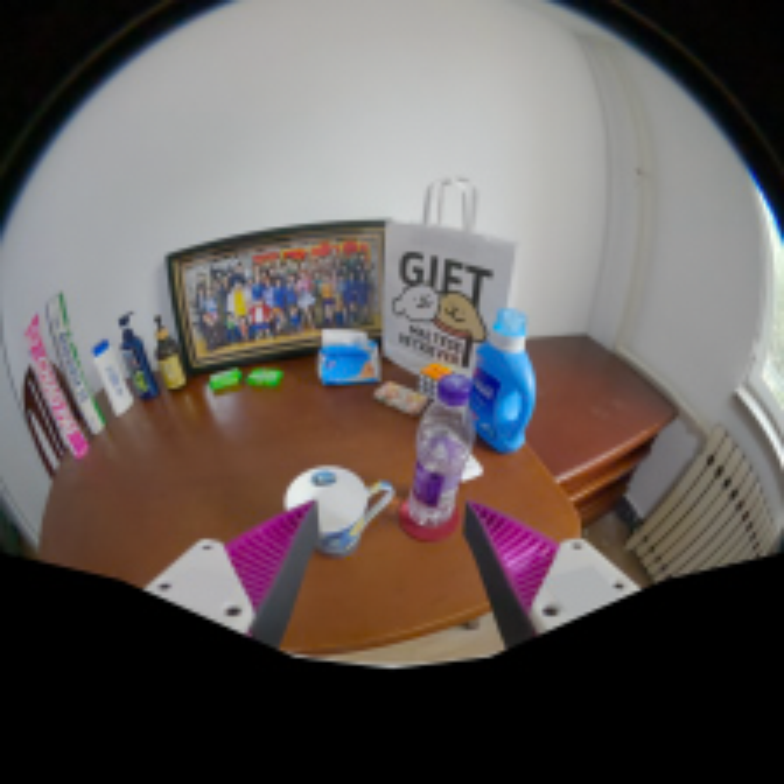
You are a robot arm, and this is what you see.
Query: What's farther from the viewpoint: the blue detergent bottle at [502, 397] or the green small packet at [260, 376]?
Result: the green small packet
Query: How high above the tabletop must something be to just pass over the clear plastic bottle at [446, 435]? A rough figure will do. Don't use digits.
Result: nine inches
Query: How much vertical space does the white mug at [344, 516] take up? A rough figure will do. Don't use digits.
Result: four inches
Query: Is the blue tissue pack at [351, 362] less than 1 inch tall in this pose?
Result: no
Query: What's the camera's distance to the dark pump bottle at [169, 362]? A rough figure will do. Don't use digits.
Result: twenty-four inches
